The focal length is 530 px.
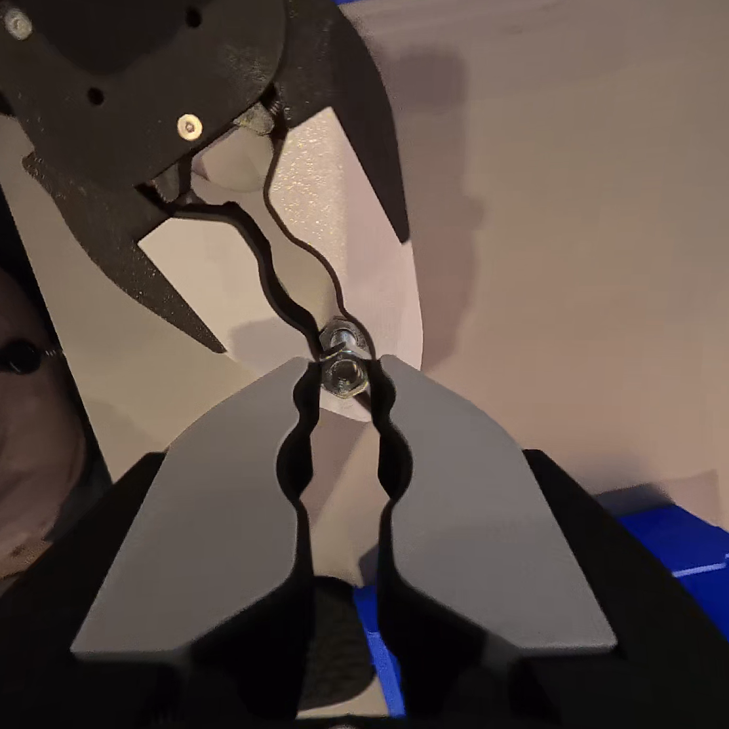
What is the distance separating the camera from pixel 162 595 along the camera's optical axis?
0.068 metres

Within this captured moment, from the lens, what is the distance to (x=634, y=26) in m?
0.387

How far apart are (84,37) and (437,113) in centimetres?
31.4

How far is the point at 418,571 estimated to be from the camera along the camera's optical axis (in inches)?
2.84

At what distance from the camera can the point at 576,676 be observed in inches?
2.36

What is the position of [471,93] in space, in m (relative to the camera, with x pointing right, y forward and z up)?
(0.075, 0.395, 0.193)

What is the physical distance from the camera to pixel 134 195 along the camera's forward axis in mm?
144

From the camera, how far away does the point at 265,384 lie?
0.115 metres

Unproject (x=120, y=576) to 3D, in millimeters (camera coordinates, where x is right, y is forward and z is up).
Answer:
(-34, 70, -30)

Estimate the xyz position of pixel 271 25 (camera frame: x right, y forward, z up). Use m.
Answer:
(-0.022, 0.126, 0.077)

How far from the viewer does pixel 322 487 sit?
452mm

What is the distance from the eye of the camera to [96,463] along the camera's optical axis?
584 millimetres

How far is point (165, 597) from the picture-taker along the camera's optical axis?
6.7cm
